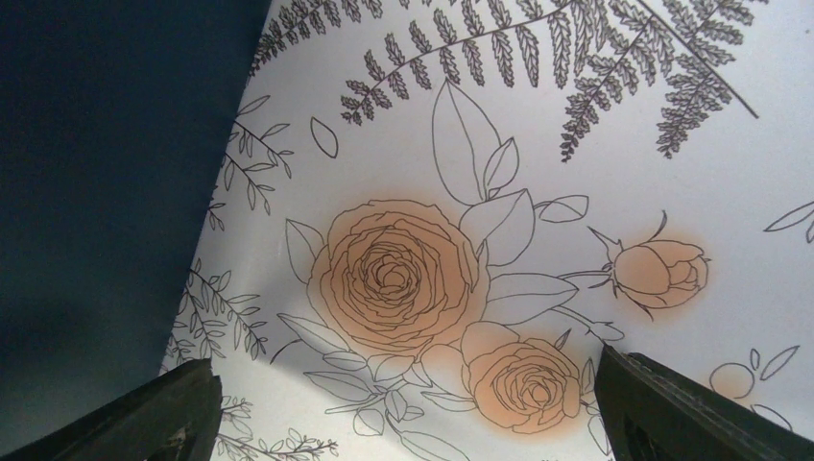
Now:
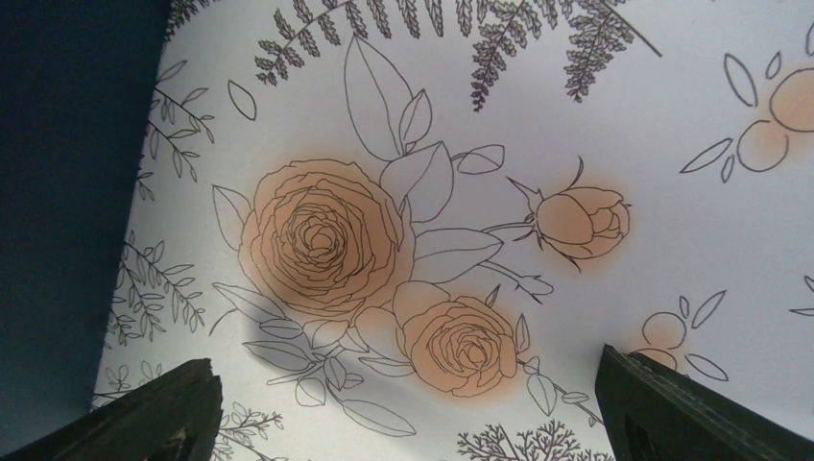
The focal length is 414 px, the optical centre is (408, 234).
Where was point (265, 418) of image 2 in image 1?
[320, 444]
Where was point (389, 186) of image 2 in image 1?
[468, 230]
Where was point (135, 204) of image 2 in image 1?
[205, 233]
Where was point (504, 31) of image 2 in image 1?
[600, 85]
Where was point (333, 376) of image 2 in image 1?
[393, 408]
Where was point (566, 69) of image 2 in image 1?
[659, 126]
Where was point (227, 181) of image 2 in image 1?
[301, 215]
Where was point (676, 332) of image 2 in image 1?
[743, 383]
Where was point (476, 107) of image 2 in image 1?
[564, 157]
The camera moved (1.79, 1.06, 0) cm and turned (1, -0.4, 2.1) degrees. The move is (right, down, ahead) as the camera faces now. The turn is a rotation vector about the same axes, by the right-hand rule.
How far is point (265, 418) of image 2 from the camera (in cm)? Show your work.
In image 1: (320, 444)
Lens distortion: small
Corrected for the turn = (320, 444) rotated by (-1, 0.4, -2.1) degrees = (330, 456)
Shift in x = 330 - 265 = 65 px
Pixels from centre = 330 - 408 = -78 px
Depth = (focal length * move right - pixels from centre * move ahead) / shift = (414 * 1.79 - (-78) * 0) / 65 = (741.06 - 0) / 65 = 741.06 / 65 = 11.4 cm
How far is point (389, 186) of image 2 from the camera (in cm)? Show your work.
In image 1: (468, 230)
Lens distortion: small
Corrected for the turn = (468, 230) rotated by (-1, 0.4, -2.1) degrees = (471, 235)
Shift in x = 471 - 389 = 82 px
Pixels from centre = 471 - 408 = 63 px
Depth = (focal length * move right - pixels from centre * move ahead) / shift = (414 * 1.79 - 63 * 0) / 82 = (741.06 - 0) / 82 = 741.06 / 82 = 9.0 cm
